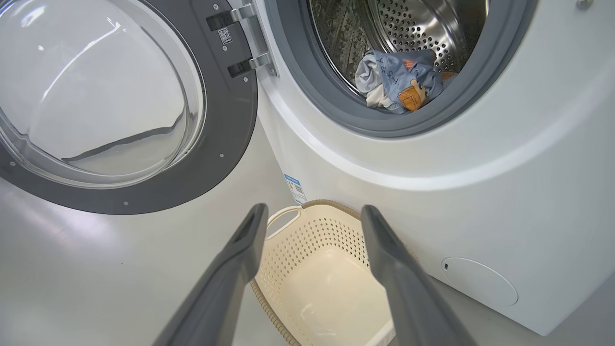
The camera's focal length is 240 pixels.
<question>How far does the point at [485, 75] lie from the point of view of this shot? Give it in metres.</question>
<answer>0.204 m</answer>
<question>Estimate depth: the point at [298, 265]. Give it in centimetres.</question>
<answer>54.0 cm</answer>
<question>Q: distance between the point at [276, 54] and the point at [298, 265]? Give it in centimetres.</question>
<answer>44.3 cm</answer>
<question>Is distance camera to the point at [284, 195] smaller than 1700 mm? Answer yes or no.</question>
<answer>yes</answer>
